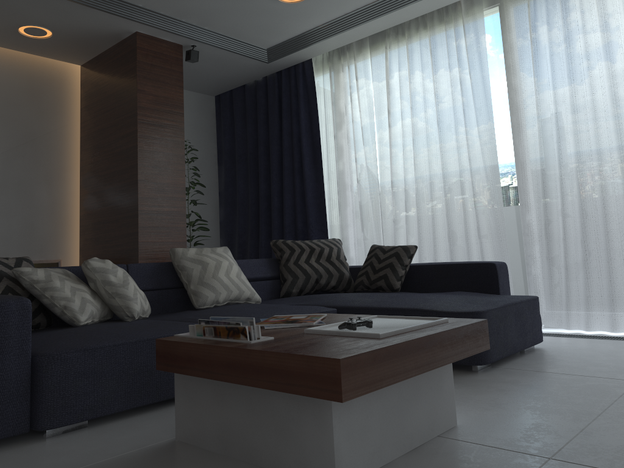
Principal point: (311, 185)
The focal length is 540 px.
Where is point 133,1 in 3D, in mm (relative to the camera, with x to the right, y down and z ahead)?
(-1330, -1376, 4016)

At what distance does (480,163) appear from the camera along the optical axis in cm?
421

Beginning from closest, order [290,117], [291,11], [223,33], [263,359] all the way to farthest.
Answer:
[263,359]
[291,11]
[223,33]
[290,117]

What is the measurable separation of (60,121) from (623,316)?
4908 millimetres

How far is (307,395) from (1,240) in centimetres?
422

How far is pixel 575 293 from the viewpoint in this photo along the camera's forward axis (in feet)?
11.9

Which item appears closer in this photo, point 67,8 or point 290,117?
point 67,8

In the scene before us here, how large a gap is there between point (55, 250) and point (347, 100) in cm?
304

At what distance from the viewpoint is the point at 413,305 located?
2.86 metres

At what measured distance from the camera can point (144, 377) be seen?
2.16m

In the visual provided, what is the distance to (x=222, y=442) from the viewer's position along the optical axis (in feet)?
5.40

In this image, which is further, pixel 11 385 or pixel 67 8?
pixel 67 8

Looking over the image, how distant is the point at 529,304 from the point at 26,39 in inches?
173

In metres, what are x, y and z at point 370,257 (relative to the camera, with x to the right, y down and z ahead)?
(0.43, 0.52, 3.94)

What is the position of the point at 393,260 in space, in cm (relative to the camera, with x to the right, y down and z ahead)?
(57, 52, 376)

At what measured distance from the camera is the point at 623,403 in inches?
77.2

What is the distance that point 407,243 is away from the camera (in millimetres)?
4563

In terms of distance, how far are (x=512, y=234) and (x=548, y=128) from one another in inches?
32.7

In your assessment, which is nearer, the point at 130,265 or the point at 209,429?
the point at 209,429

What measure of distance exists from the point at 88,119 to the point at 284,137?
188cm

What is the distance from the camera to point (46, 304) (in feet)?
8.09

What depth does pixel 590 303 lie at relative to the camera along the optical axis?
3530 mm

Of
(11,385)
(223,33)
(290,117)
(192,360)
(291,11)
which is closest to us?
(192,360)
